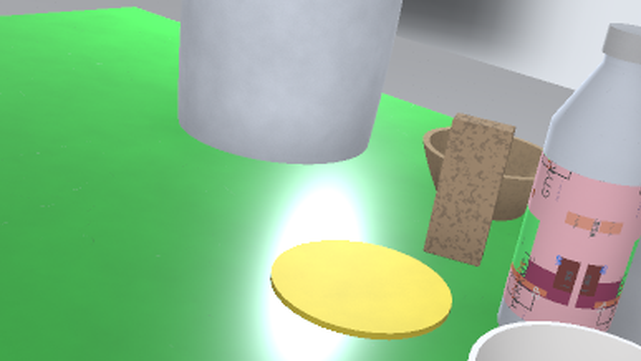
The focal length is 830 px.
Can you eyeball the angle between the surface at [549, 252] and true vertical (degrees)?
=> 0
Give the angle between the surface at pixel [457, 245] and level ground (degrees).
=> 90
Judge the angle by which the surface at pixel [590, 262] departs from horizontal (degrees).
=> 90
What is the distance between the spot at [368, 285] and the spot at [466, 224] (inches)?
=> 3
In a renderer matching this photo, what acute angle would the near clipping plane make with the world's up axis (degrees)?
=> 22
